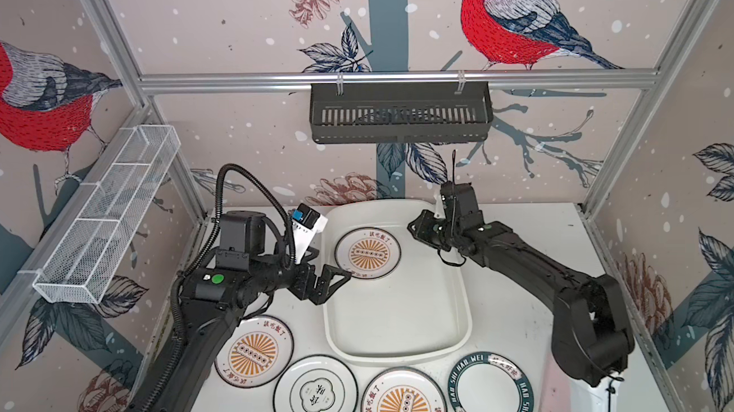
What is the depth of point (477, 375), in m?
0.902
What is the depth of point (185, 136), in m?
1.080
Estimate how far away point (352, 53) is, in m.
0.933
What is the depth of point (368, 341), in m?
0.944
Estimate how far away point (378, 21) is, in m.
0.878
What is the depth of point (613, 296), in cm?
55.2
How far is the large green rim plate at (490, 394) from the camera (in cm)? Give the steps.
Edges: (448, 394), (533, 394)
Actual span ≈ 17.9 cm
Span in the image = 533 - 448 = 85 px
Focal length ≈ 410 px
Depth = focal length · actual span / span in the image = 410 · 17.9 / 85 = 86.3 cm
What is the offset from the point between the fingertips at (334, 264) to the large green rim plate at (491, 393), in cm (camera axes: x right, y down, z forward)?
32.5, 28.2, 11.4
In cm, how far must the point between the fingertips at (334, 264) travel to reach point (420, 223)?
21.9
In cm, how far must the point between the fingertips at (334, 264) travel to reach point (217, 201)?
25.0
